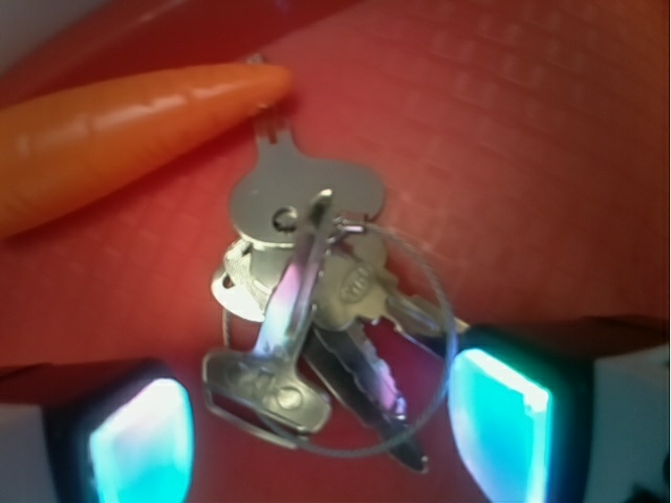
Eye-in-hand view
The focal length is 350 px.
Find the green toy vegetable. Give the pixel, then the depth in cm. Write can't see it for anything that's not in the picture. can't see it
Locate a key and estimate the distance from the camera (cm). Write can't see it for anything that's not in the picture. (x=299, y=204), 7.7 centimetres
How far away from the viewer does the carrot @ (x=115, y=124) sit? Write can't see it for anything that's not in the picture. 6.8 centimetres
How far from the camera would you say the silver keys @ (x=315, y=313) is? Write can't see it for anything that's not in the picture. 7.4 centimetres
